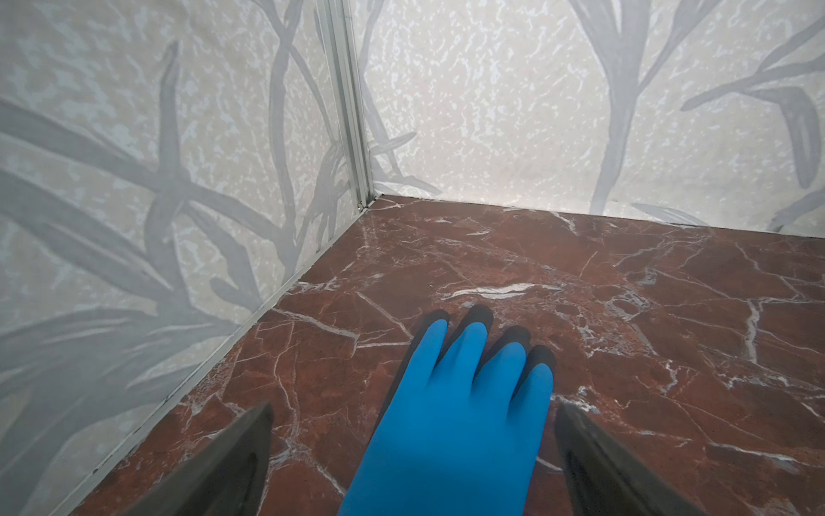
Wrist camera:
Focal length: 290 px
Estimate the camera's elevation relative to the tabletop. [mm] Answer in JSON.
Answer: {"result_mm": 205}
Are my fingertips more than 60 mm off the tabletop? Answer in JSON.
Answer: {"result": true}
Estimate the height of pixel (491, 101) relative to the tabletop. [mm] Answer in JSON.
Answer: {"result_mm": 130}
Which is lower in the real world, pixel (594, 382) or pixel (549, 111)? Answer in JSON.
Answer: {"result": "pixel (594, 382)"}
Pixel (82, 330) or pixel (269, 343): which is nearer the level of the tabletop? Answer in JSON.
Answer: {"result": "pixel (269, 343)"}
